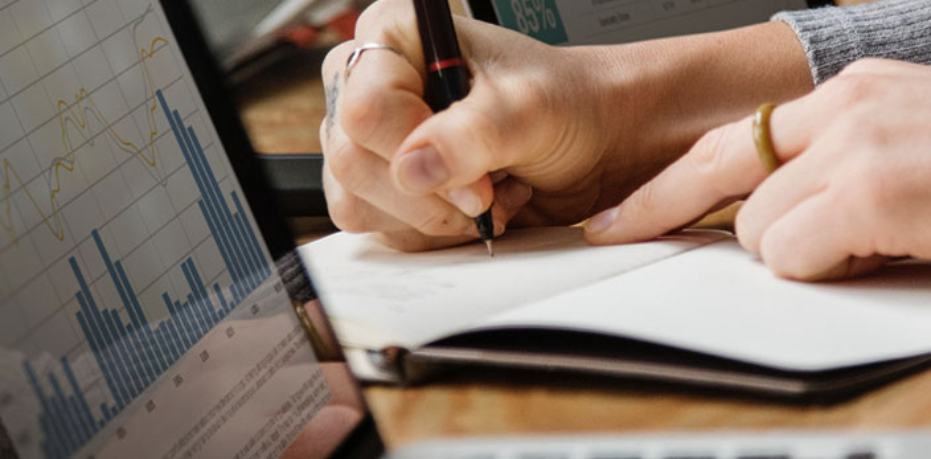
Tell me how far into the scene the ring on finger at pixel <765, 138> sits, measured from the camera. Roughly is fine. 14 in
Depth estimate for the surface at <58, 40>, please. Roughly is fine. 11 in
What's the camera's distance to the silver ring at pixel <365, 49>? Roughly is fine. 16 in
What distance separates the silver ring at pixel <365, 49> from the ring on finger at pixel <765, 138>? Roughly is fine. 5 in
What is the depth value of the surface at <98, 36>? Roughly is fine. 12 in
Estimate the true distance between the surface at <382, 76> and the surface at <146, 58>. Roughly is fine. 4 in
